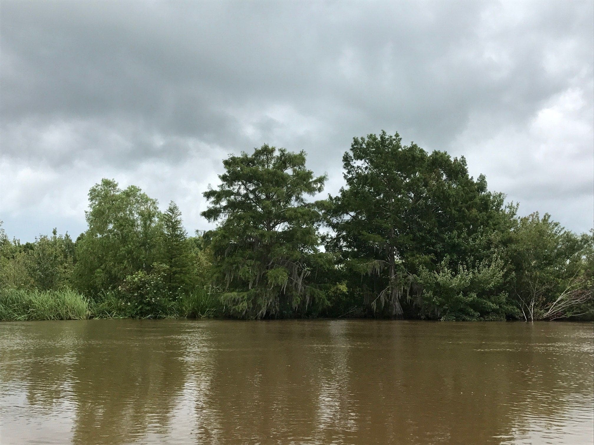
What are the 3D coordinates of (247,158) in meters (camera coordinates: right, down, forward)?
(-2.81, -3.63, 28.47)

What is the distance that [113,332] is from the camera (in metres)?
16.5

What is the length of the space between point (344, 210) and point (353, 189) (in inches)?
52.0

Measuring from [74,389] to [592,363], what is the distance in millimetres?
8881

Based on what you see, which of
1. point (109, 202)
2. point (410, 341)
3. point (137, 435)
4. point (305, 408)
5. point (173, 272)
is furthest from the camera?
point (109, 202)

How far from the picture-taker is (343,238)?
31031 mm

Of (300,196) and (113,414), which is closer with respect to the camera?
(113,414)

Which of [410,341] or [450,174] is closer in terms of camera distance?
[410,341]

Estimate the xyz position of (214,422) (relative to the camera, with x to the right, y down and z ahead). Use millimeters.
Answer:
(-836, 2019, 5098)

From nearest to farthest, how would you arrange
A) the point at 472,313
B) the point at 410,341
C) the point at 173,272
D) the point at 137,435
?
the point at 137,435 → the point at 410,341 → the point at 472,313 → the point at 173,272

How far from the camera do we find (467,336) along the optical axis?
50.5ft

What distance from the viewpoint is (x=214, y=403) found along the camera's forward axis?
5.92 m

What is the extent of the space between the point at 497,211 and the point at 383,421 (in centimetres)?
2770

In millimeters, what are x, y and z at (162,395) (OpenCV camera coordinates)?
(-1719, 2204, 6445)

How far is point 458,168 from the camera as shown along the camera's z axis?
29.1 meters

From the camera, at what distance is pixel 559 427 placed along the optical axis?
493cm

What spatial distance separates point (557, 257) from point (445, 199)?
6.68 m

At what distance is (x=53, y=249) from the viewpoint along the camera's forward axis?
34406 millimetres

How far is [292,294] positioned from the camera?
1094 inches

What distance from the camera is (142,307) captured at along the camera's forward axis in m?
26.8

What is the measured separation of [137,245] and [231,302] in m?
13.0

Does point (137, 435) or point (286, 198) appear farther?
point (286, 198)

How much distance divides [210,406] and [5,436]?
206 cm
